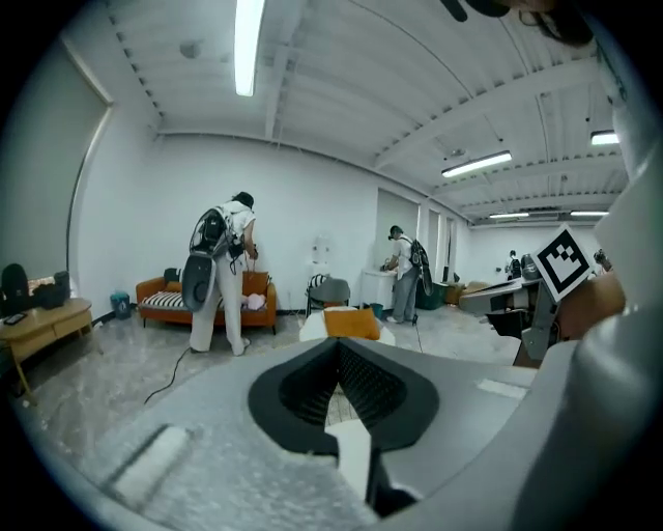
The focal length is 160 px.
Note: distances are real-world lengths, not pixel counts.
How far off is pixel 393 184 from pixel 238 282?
338.9cm

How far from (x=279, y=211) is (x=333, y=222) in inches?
35.13

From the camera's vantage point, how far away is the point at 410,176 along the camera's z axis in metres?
2.984

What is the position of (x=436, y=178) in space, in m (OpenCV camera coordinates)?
(2.242, -1.845, 2.825)

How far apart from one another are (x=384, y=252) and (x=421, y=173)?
187.4cm

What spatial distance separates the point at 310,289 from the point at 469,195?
456.4cm

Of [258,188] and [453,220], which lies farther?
[453,220]

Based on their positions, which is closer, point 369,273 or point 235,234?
point 235,234

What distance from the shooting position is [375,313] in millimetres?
2342

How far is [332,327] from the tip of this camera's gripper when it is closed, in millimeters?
1451

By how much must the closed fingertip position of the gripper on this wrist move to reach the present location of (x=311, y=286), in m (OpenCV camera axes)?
(-0.270, 0.218, 1.639)

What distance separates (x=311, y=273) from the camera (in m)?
2.391

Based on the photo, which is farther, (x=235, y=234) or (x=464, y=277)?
(x=464, y=277)

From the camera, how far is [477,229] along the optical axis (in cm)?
455.2

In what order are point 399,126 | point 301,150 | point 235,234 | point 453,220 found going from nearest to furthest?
1. point 235,234
2. point 399,126
3. point 301,150
4. point 453,220

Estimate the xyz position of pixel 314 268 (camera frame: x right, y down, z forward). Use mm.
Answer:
(-297, 77, 2314)

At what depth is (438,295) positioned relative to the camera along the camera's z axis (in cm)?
310.2

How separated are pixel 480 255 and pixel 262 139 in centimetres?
708.7

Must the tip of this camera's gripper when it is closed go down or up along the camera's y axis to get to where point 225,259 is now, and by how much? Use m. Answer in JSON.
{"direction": "up", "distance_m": 0.079}

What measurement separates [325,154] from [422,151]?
1.632 m

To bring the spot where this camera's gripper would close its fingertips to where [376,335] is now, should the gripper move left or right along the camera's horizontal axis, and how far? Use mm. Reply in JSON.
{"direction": "right", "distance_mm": 403}

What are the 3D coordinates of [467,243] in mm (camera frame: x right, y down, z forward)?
(4929, -729, 4725)

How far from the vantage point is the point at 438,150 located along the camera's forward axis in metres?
1.960

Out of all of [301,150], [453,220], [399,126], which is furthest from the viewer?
[453,220]

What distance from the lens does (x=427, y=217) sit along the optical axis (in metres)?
3.556

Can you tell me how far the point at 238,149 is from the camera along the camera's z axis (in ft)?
6.115

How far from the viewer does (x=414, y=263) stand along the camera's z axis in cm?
219.1
